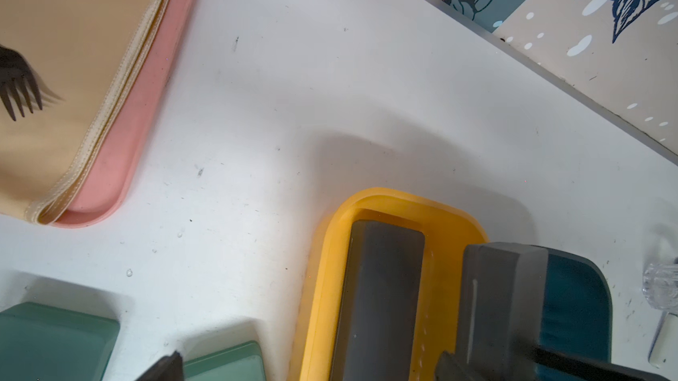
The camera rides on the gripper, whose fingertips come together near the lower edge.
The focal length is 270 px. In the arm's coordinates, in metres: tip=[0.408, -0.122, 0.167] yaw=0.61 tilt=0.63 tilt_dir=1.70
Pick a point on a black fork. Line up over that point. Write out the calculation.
Black fork: at (7, 69)
Spot straight below the gripper: (254, 288)
Gap right in the image ≈ -0.176 m
Gap up in the image ≈ 0.155 m
Image right, in the arm's axes = (cos(yaw), sin(yaw)) = (cos(0.61), sin(0.61)) = (0.820, 0.573)
Image up, in the arm's axes = (-sin(yaw), cos(yaw)) = (-0.573, 0.820)
Move = gap right × image right + gap up × image up = -0.176 × (0.820, 0.573) + 0.155 × (-0.573, 0.820) = (-0.233, 0.026) m
Target = tip + move = (0.408, -0.122) + (-0.233, 0.026) = (0.175, -0.096) m
Length of the move = √((-0.233)² + 0.026²) = 0.234 m
Lined up already (within 0.02 m)? 0.234 ≥ 0.02, so no
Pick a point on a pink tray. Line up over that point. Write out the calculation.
Pink tray: at (101, 194)
Spot straight below the gripper: (254, 288)
Gap right in the image ≈ -0.117 m
Gap up in the image ≈ 0.073 m
Image right, in the arm's axes = (cos(yaw), sin(yaw)) = (cos(0.61), sin(0.61)) = (0.820, 0.573)
Image up, in the arm's axes = (-sin(yaw), cos(yaw)) = (-0.573, 0.820)
Move = gap right × image right + gap up × image up = -0.117 × (0.820, 0.573) + 0.073 × (-0.573, 0.820) = (-0.138, -0.007) m
Target = tip + move = (0.408, -0.122) + (-0.138, -0.007) = (0.270, -0.129) m
Length of the move = √((-0.138)² + (-0.007)²) = 0.138 m
Lined up already (within 0.02 m)? 0.138 ≥ 0.02, so no
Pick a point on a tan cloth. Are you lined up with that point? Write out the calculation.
Tan cloth: at (80, 25)
Spot straight below the gripper: (254, 288)
Gap right in the image ≈ -0.136 m
Gap up in the image ≈ 0.195 m
Image right, in the arm's axes = (cos(yaw), sin(yaw)) = (cos(0.61), sin(0.61)) = (0.820, 0.573)
Image up, in the arm's axes = (-sin(yaw), cos(yaw)) = (-0.573, 0.820)
Move = gap right × image right + gap up × image up = -0.136 × (0.820, 0.573) + 0.195 × (-0.573, 0.820) = (-0.223, 0.082) m
Target = tip + move = (0.408, -0.122) + (-0.223, 0.082) = (0.185, -0.040) m
Length of the move = √((-0.223)² + 0.082²) = 0.238 m
Lined up (within 0.02 m)? 0.238 ≥ 0.02, so no
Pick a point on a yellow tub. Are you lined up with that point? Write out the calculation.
Yellow tub: at (449, 219)
Spot straight below the gripper: (254, 288)
Gap right in the image ≈ 0.159 m
Gap up in the image ≈ 0.057 m
Image right, in the arm's axes = (cos(yaw), sin(yaw)) = (cos(0.61), sin(0.61)) = (0.820, 0.573)
Image up, in the arm's axes = (-sin(yaw), cos(yaw)) = (-0.573, 0.820)
Move = gap right × image right + gap up × image up = 0.159 × (0.820, 0.573) + 0.057 × (-0.573, 0.820) = (0.098, 0.138) m
Target = tip + move = (0.408, -0.122) + (0.098, 0.138) = (0.506, 0.016) m
Length of the move = √(0.098² + 0.138²) = 0.169 m
Lined up (within 0.02 m)? 0.169 ≥ 0.02, so no
